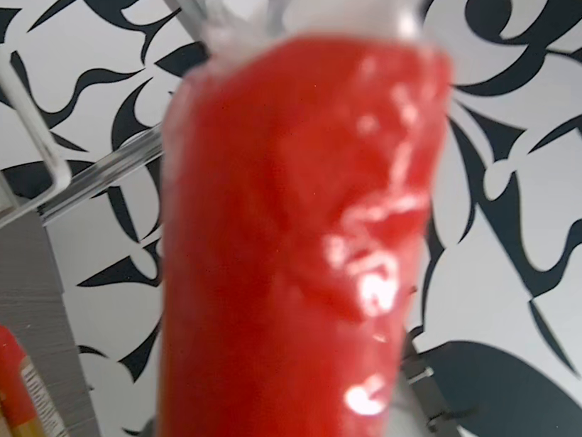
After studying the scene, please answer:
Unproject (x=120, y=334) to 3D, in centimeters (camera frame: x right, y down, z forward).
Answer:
(-28.6, 17.7, 79.1)

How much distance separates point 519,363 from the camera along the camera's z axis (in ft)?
2.268

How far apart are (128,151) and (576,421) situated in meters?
0.751

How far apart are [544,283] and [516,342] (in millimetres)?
85

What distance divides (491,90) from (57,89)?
25.11 inches

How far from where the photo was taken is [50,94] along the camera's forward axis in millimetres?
613

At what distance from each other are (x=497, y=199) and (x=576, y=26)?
0.276 meters

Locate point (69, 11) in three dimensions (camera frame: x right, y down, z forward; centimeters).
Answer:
(-25.7, -22.4, 51.1)

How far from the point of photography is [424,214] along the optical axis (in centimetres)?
6.7

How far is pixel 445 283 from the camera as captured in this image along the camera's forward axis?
72.0 cm

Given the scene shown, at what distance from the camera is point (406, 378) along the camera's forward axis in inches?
27.51

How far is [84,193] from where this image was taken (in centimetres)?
82.6

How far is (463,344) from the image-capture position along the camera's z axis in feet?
2.313

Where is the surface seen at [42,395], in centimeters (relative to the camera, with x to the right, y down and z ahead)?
(-28.3, 18.5, 53.5)

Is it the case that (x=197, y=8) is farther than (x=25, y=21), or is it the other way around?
(x=197, y=8)

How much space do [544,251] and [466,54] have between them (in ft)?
0.978

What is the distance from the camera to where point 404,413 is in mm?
702

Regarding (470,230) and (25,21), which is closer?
(25,21)

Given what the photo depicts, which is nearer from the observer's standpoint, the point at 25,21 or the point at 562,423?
the point at 25,21

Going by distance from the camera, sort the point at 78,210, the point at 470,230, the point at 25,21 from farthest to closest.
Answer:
the point at 78,210, the point at 470,230, the point at 25,21

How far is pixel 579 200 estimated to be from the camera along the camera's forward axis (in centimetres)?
70.6

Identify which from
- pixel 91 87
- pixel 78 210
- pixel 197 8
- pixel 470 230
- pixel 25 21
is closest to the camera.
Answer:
pixel 25 21

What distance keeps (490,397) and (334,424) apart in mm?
703
